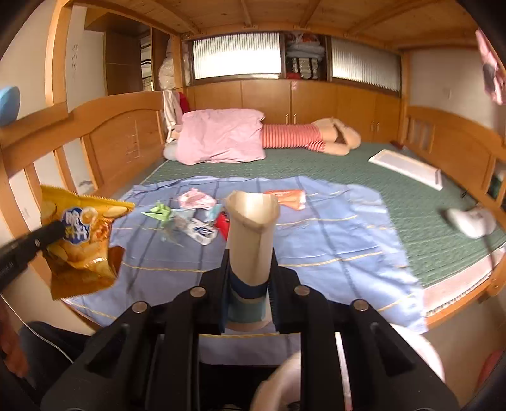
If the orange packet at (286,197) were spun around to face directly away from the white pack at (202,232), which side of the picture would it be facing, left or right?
right

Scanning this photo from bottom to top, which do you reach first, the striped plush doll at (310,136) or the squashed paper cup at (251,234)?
the squashed paper cup

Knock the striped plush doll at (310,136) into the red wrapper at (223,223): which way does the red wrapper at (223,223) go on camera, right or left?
left

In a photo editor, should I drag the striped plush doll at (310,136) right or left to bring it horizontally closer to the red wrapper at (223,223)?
left

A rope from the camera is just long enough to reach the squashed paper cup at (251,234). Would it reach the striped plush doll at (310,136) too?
no

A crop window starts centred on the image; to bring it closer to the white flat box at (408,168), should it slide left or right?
right

